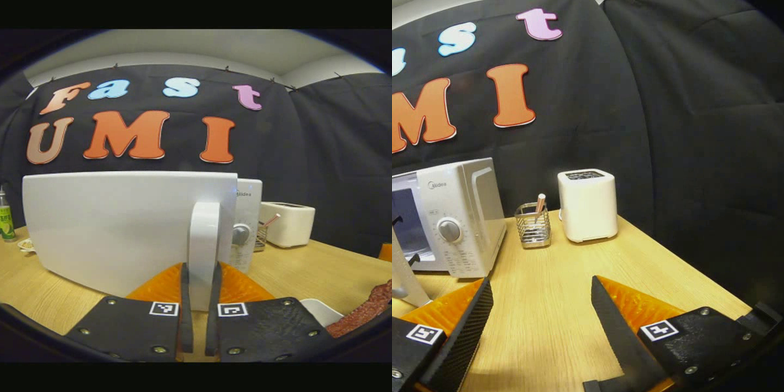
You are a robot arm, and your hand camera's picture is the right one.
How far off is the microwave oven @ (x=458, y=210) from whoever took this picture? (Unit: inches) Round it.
11 inches
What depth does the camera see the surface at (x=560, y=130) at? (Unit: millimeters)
737 millimeters
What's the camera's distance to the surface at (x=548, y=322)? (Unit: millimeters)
228 millimeters
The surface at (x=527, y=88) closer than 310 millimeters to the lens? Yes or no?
no
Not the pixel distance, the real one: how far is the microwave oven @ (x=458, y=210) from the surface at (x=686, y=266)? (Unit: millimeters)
392 millimeters
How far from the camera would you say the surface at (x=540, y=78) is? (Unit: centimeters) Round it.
67 centimeters
